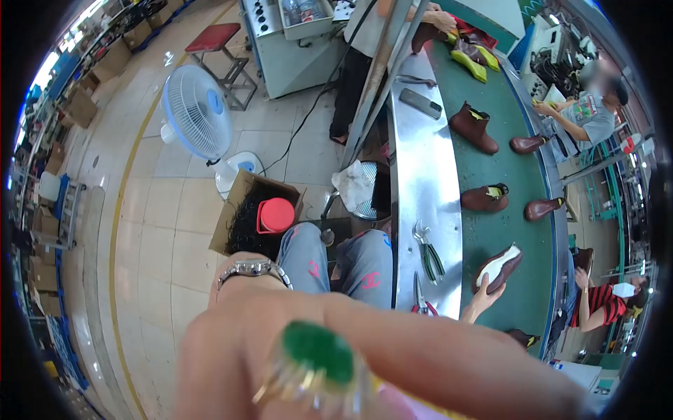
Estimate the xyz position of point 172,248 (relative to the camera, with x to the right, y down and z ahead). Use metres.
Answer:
(-1.177, 0.261, 1.194)

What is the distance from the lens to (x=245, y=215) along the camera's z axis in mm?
1056

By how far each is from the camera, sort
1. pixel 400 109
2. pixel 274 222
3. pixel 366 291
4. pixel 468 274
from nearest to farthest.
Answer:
1. pixel 366 291
2. pixel 468 274
3. pixel 400 109
4. pixel 274 222

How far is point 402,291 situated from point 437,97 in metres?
0.743

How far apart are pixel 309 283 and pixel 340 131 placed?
1091 mm

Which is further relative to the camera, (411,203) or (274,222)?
(274,222)

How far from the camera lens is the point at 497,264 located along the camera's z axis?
1.591 feet

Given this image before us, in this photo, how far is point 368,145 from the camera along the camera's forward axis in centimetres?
143.7

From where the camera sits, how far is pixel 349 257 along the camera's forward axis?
62.9cm

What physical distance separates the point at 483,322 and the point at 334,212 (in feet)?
3.655

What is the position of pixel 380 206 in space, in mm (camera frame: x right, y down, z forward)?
(181, -25, 902)

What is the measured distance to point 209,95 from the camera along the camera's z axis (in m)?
0.601

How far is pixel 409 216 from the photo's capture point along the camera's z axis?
1.979 ft

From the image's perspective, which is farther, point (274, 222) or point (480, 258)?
point (274, 222)

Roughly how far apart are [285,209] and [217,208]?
705 mm

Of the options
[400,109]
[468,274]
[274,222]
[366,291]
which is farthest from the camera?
[274,222]

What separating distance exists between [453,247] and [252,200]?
96.9cm

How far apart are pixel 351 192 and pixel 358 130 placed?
0.287 meters

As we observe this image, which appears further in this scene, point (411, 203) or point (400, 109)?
point (400, 109)

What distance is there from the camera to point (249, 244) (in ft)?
3.354

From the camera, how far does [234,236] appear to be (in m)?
1.046

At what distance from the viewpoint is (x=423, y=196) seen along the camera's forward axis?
24.41 inches

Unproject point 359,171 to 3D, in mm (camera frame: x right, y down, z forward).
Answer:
(94, -173, 907)
